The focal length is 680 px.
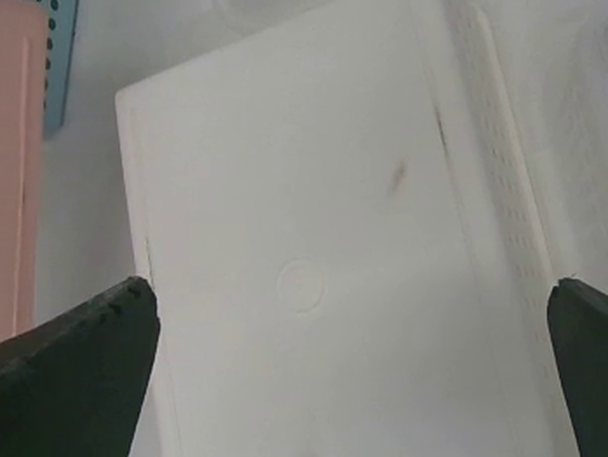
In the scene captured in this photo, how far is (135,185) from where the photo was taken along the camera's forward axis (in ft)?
1.219

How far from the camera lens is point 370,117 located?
1.025 ft

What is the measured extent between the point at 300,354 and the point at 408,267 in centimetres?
6.5

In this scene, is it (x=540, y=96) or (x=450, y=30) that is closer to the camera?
(x=450, y=30)

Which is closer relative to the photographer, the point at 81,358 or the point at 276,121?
the point at 81,358

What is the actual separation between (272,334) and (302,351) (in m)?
0.018

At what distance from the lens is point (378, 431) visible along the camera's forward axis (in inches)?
11.59

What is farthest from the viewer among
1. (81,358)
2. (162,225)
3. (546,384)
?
(162,225)

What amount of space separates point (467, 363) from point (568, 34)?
0.189m

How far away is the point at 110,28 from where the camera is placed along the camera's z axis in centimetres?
50.4

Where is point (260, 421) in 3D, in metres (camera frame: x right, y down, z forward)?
(-0.020, 0.090, 0.321)

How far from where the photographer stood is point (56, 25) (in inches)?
19.89

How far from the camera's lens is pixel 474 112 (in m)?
0.298

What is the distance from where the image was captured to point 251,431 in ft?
1.058

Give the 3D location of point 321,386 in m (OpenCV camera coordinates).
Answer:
(0.008, 0.071, 0.309)

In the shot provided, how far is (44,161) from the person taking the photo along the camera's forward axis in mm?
520

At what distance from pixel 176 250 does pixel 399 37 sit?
15.4 centimetres

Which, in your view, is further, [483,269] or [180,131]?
[180,131]

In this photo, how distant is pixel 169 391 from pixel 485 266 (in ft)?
0.557

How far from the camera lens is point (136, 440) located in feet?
1.491

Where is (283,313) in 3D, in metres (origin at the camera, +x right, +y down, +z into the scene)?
(-0.009, 0.040, 0.322)

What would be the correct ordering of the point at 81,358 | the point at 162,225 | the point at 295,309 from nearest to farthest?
1. the point at 81,358
2. the point at 295,309
3. the point at 162,225

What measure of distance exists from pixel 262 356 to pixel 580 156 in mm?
190
